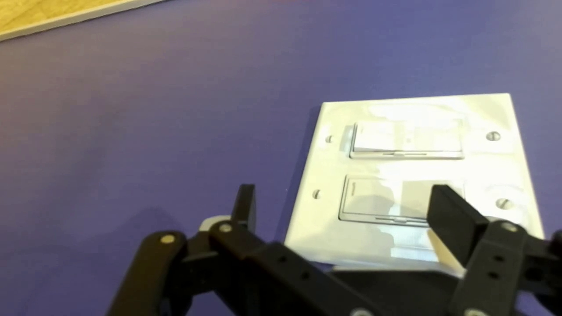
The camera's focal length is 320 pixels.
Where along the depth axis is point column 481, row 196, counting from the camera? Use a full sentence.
Point column 481, row 196 appears at a camera distance of 16.7 cm.

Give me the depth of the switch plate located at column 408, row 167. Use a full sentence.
The estimated depth of the switch plate located at column 408, row 167 from the camera is 19.2 cm.

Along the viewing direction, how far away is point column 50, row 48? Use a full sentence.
From where the picture was taken, point column 50, row 48 is about 64.6 cm away.

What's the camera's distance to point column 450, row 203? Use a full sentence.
The distance from the camera to point column 450, row 203 is 13.8 cm.

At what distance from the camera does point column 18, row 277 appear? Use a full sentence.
From the viewpoint of this photo, point column 18, row 277 is 23.1 cm away.

